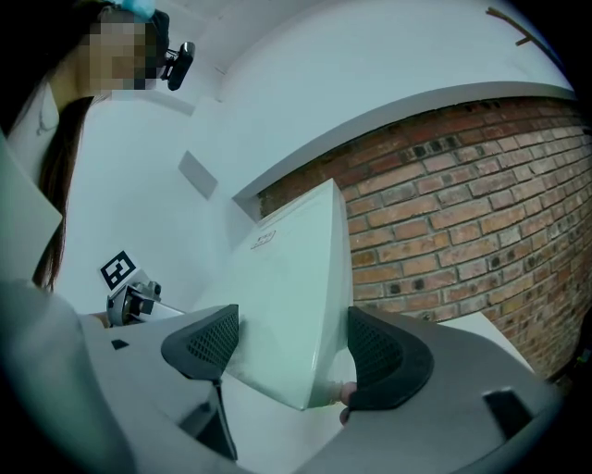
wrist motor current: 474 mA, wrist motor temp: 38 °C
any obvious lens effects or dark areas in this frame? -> Yes, it has strong fisheye distortion and the corners are black.
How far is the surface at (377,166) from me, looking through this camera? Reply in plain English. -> Maybe 406 mm.
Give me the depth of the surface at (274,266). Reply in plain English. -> I'd estimate 119 mm.
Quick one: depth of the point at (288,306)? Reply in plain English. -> About 85 mm from the camera.
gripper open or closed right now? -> It's open, with a clear gap between the two black-padded jaws.
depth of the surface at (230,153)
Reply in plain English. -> Close to 597 mm.
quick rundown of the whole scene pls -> A pale, boxy object with a flat face sits in the middle of the view, in front of white walls and a brick wall on the right. A person with a pixelated face and long dark hair is at the upper left, and there's a black-and-white square marker on the left.
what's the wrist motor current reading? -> 474 mA
